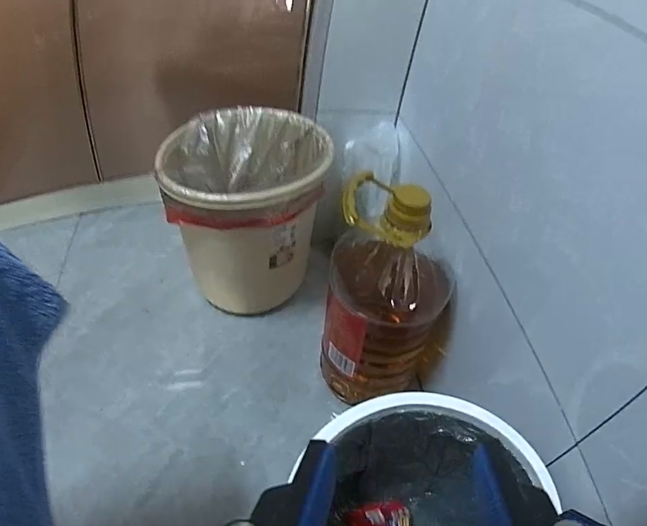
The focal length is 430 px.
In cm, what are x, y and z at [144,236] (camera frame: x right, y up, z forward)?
(-39.5, 6.9, 89.4)

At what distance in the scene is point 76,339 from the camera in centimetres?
70.2

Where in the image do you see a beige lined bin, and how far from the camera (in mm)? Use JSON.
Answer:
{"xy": [247, 217], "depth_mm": 569}

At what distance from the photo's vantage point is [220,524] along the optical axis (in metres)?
0.506

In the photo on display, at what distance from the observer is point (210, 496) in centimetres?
53.4

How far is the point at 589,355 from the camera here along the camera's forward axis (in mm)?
296

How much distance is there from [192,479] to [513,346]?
1.559ft

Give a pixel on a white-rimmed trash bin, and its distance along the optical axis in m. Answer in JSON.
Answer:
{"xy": [534, 462], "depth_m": 0.326}

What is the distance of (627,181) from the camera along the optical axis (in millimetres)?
254

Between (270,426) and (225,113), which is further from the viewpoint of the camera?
(225,113)

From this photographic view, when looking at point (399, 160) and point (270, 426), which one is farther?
point (399, 160)

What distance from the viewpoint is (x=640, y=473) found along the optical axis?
228mm

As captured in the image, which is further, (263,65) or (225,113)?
(263,65)

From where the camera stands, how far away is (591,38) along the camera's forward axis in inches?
10.62

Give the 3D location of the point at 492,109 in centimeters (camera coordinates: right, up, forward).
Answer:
(17.6, 17.6, 43.0)

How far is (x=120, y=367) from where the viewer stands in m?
0.671

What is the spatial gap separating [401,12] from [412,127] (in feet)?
0.638

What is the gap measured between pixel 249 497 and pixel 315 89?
65.3 centimetres

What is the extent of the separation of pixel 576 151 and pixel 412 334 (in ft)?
0.973
